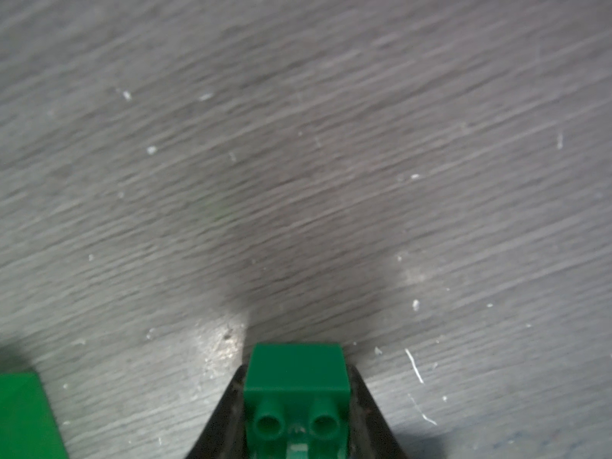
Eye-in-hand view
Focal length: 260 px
From the viewpoint of this shot, is the point at (181,312) under 5 centimeters away?
no
How far is it from the point at (133,252) over to the point at (181,312)? (in cm) Reply in plain English.
From the point at (133,252) to the point at (181,312) it is 2.4 centimeters.
What's the camera depth reading for the point at (561,294)? (in cm) Reply in plain English.
The point at (561,294) appears at a camera distance of 9.1 centimeters.
